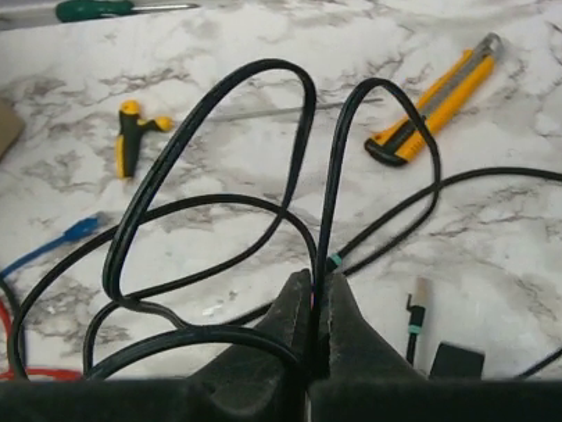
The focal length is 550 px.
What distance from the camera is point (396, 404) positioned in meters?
0.03

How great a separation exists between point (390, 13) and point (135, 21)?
268 millimetres

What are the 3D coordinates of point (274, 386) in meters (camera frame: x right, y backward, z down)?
(-0.001, -0.074, 0.024)

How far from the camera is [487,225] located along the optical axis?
1.370 feet

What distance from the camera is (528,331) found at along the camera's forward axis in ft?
1.28

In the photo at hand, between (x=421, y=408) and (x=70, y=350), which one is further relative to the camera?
(x=70, y=350)

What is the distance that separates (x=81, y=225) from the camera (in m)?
0.54

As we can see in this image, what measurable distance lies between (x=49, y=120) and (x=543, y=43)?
48.7cm

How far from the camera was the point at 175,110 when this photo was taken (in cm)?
54.2

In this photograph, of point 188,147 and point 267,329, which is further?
point 188,147

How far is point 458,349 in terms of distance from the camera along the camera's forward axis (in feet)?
1.32

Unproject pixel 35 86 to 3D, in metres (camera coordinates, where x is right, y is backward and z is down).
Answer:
(-0.259, -0.610, -0.132)

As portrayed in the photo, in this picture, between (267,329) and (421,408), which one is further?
(267,329)

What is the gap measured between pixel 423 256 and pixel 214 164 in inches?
8.29

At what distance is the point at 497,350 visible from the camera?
1.298 feet

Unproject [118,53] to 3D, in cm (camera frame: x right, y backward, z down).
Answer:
(-16.5, -58.2, -16.2)

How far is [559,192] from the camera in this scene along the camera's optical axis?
40.4cm

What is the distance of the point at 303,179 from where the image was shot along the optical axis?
481 mm

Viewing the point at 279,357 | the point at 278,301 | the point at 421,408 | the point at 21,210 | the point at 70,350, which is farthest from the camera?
the point at 21,210

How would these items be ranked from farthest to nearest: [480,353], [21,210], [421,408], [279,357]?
[21,210] → [480,353] → [279,357] → [421,408]

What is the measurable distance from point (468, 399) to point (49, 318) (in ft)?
1.85

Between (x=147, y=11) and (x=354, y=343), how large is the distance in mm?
564

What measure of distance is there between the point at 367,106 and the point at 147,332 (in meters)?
0.28
